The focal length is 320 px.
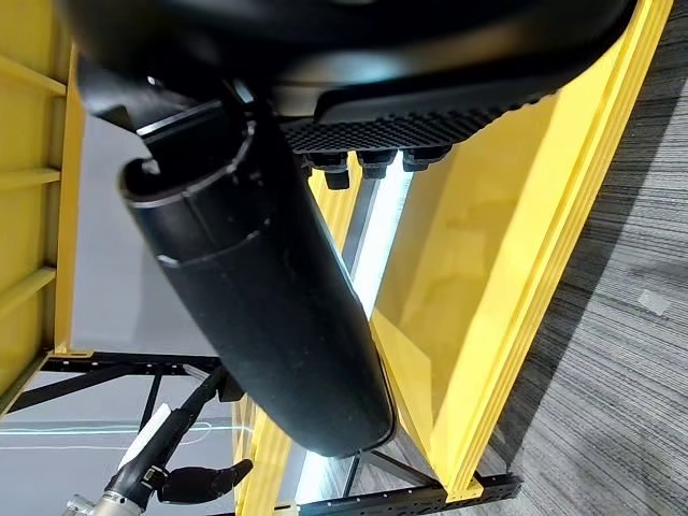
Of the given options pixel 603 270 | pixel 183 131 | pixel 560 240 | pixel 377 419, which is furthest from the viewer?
pixel 603 270

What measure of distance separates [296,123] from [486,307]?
531 mm

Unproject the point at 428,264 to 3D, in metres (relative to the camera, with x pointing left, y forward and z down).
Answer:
(-0.184, 0.693, -0.007)

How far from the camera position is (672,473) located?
1.551 ft

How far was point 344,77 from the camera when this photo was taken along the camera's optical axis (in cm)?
5.4

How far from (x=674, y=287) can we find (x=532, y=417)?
1.183 ft

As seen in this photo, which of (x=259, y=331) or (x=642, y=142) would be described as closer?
(x=259, y=331)

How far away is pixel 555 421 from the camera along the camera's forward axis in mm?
648

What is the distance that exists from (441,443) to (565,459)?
270mm

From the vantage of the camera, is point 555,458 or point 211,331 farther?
point 555,458

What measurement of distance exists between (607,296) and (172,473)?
77.0 centimetres

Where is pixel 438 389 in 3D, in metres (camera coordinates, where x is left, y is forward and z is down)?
(-0.175, 0.592, 0.222)

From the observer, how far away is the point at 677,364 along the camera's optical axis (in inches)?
19.61

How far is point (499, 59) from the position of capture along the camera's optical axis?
0.167 feet

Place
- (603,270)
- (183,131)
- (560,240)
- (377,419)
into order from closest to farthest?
1. (183,131)
2. (377,419)
3. (560,240)
4. (603,270)

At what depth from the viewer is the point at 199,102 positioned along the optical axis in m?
0.051

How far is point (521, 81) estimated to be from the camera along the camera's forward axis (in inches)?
2.13

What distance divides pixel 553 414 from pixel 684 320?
11.22 inches

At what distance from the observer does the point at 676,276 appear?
523 millimetres

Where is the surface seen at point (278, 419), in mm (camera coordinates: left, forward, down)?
(16, 80, 37)

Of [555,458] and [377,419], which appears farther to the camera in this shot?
[555,458]

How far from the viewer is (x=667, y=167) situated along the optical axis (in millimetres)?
564

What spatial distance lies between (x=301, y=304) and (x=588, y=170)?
20.67 inches
